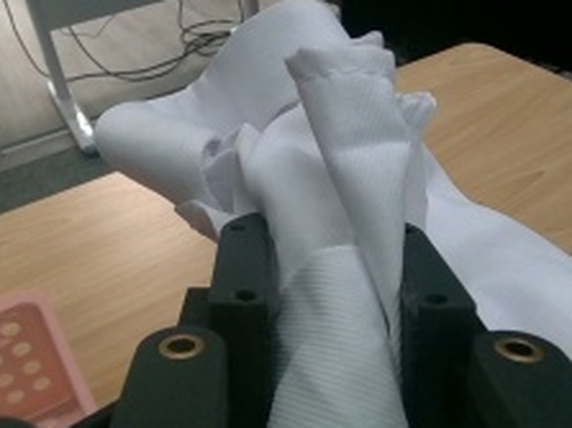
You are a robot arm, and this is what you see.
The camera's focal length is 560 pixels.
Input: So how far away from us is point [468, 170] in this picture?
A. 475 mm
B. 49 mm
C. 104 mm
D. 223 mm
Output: A
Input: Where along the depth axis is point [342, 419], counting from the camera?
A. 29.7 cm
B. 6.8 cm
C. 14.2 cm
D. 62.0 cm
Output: B
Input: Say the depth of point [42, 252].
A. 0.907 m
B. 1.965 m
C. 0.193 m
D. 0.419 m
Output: D
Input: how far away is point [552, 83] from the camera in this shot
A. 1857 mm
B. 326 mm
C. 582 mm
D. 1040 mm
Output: C
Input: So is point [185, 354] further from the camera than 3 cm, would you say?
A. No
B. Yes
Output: B
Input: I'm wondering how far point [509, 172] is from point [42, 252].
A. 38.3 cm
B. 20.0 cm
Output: A
